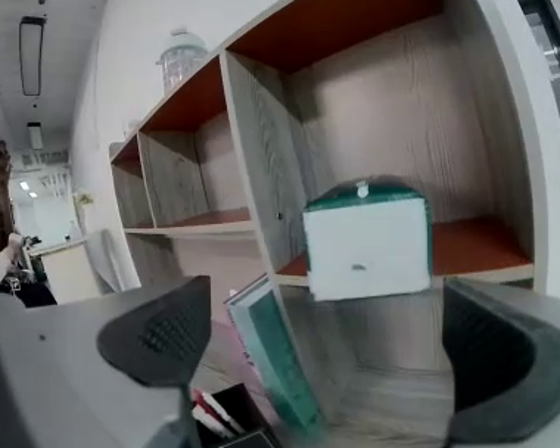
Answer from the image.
**Question:** I'm wondering how far the surface at (136, 92) is from the pack at pixel (366, 240). Measure in inches.
**Answer:** 38.1 inches

**Question:** Taking the pack at pixel (366, 240) as the reference, how far behind it is the surface at (136, 92) in depth, in inches?
**Answer:** 22.2 inches

**Question:** What's the distance from my viewpoint to the surface at (173, 118), in inches?
**Answer:** 15.5 inches

**Question:** Camera distance of the surface at (391, 65), in inches?
**Answer:** 8.2 inches

**Question:** How much is the distance from the surface at (173, 118) to the surface at (279, 71), in inches?
**Answer:** 9.4 inches

**Question:** What distance separates the surface at (507, 204) from the camera, in inches?
**Answer:** 5.8 inches

